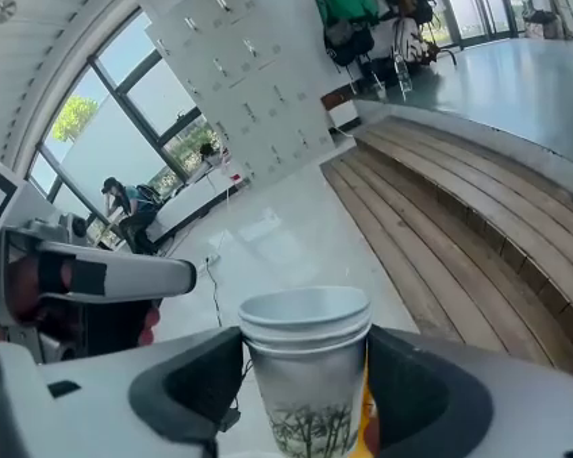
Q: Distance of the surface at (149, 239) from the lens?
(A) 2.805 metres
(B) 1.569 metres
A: (A) 2.805 metres
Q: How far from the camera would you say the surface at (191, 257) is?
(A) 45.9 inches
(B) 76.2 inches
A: (B) 76.2 inches
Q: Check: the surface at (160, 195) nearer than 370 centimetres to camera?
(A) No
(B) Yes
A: (B) Yes
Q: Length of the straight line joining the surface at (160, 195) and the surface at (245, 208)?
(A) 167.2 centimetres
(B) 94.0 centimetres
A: (A) 167.2 centimetres
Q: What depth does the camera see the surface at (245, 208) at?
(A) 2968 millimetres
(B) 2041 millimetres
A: (B) 2041 millimetres
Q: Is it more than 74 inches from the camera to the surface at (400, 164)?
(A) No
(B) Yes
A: (A) No
